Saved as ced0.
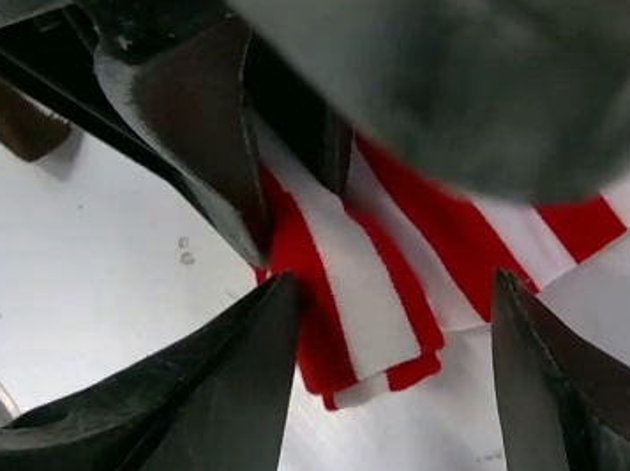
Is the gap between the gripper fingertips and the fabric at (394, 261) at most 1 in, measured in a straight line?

yes

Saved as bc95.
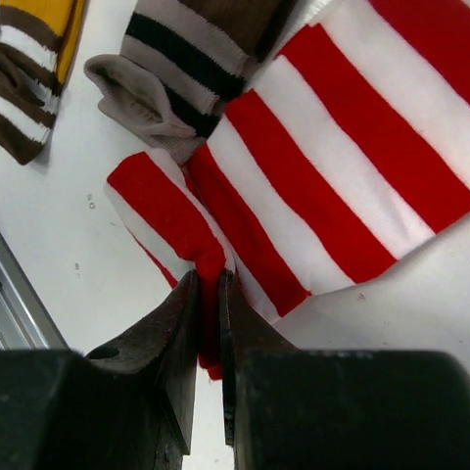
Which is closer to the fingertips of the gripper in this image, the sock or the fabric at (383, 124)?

the fabric

